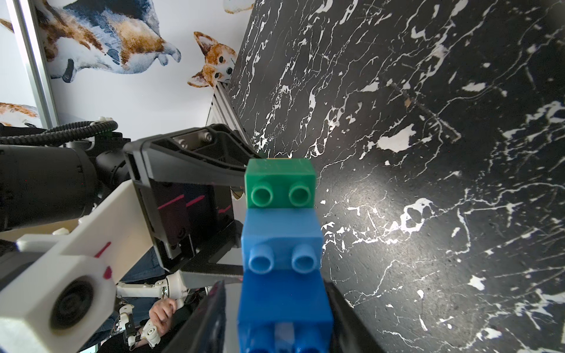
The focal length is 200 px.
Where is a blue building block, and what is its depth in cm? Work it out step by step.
Position in the image: (281, 236)
Endpoints: (241, 241), (322, 241)
Size in pixels = 322 - 241 = 81 px
Real size: about 3.1 cm
Distance = focal length * real size / size in pixels = 200 * 3.1 / 81 = 7.7 cm
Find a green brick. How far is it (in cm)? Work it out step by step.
Position in the image: (279, 179)
Endpoints: (245, 183), (315, 183)
Size in pixels = 315 - 245 = 70 px
Real size: about 3.0 cm
Distance = focal length * real size / size in pixels = 200 * 3.0 / 70 = 8.6 cm
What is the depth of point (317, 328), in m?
0.066
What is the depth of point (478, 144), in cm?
18.0
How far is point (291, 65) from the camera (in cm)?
37.5
